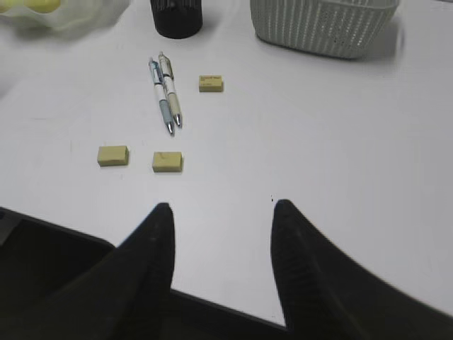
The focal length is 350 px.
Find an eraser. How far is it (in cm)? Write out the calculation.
Pixel: (110, 156)
Opposite edges: (98, 156), (128, 156)
Size in pixels = 128 − 98 = 30 px
Real size ≈ 3.3 cm
Depth = focal length × real size / size in pixels = 350 × 3.3 / 30 = 38.5 cm
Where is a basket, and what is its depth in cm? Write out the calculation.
Pixel: (340, 28)
Opposite edges: (255, 29), (381, 29)
Size in pixels = 381 − 255 = 126 px
Real size ≈ 17.0 cm
Depth = focal length × real size / size in pixels = 350 × 17.0 / 126 = 47.2 cm
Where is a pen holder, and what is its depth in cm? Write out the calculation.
Pixel: (178, 18)
Opposite edges: (153, 19), (202, 19)
Size in pixels = 202 − 153 = 49 px
Real size ≈ 7.1 cm
Depth = focal length × real size / size in pixels = 350 × 7.1 / 49 = 50.7 cm
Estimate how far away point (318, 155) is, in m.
0.403
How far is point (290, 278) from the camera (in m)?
0.098
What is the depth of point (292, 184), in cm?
38.1
